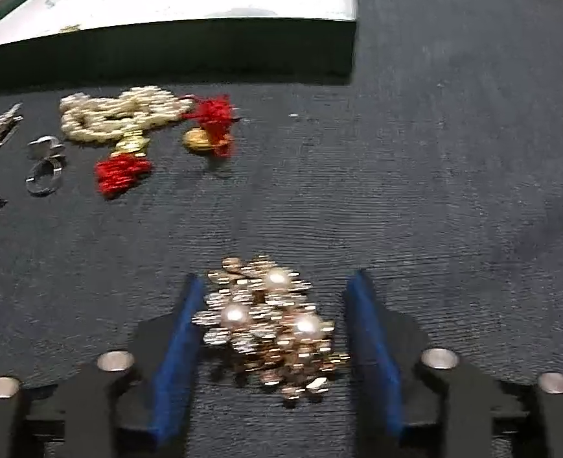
The point at [206, 346] to the brooch near [270, 329], how far? Roughly is fine.
Answer:
roughly 24 millimetres
Does the brooch near [270, 329] lie farther from the camera than the point at [221, 132]? True or false?
Answer:
false
Depth-wise, the point at [206, 346] or the point at [540, 60]: which comes first?
Answer:
the point at [206, 346]
Is the point at [183, 168] farther from the camera than the point at [498, 98], or is it the other way around?
Answer:
the point at [498, 98]
